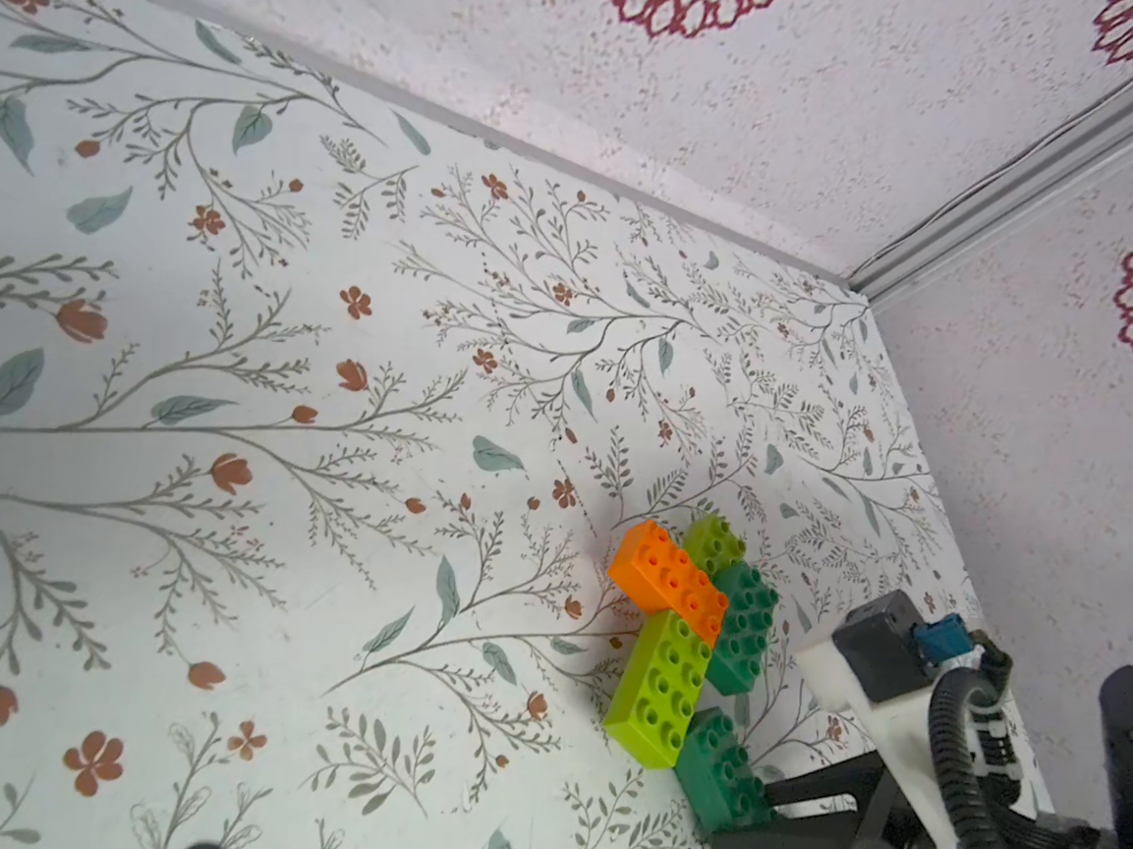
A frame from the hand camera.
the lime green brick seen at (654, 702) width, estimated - 39 mm
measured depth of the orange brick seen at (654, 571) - 338 mm
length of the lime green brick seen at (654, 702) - 67 mm
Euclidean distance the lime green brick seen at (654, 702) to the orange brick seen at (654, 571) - 61 mm
